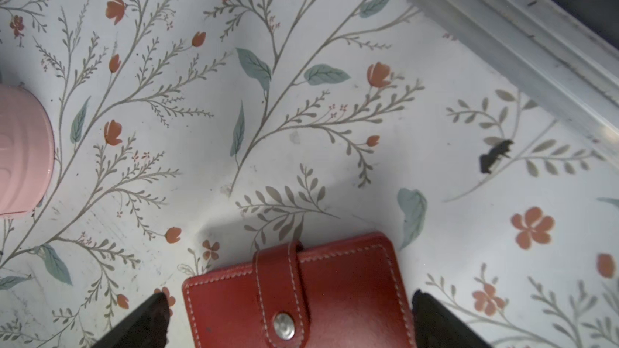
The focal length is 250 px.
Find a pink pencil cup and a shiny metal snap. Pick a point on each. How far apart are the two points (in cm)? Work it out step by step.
Pink pencil cup: at (1, 128), depth ≈ 14.7 cm
Shiny metal snap: at (284, 325), depth ≈ 11.0 cm
Gap across the image ≈ 19.0 cm
Depth gap = 14.7 - 11.0 = 3.7 cm
Distance = √(gap across the image² + depth gap²) = √(19.0² + 3.7²) = 19.4 cm
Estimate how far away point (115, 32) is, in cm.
16.1
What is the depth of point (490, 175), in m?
0.114
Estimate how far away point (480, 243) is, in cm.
11.5
